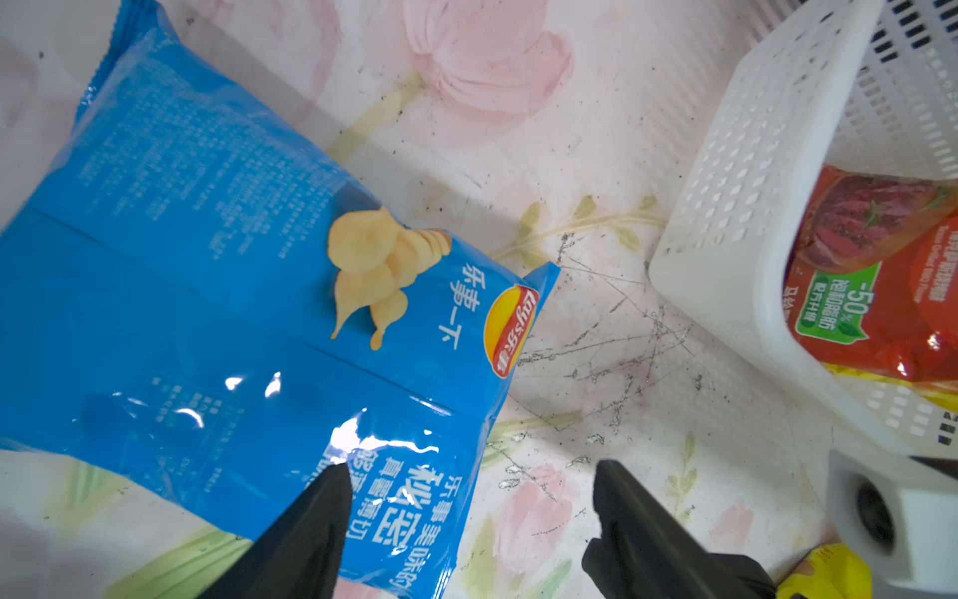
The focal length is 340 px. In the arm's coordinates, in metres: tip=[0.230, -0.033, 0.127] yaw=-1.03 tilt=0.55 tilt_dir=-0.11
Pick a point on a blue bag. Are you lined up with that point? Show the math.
Blue bag: at (191, 246)
Going straight down, the gripper lands at: (436, 422)
Gap right in the picture ≈ -0.080 m
Gap up in the picture ≈ 0.065 m
Picture right, in the arm's axes = (cos(yaw), sin(yaw)) = (cos(-1.03), sin(-1.03)) = (0.515, -0.857)
Picture up, in the arm's axes = (-sin(yaw), cos(yaw)) = (0.857, 0.515)
Move = gap right × picture right + gap up × picture up = -0.080 × (0.515, -0.857) + 0.065 × (0.857, 0.515) = (0.015, 0.102) m
Goal = tip + move = (0.230, -0.033) + (0.015, 0.102) = (0.245, 0.069) m
Length of the move = √(0.015² + 0.102²) = 0.103 m
Lined up (within 0.02 m)? 0.103 ≥ 0.02, so no
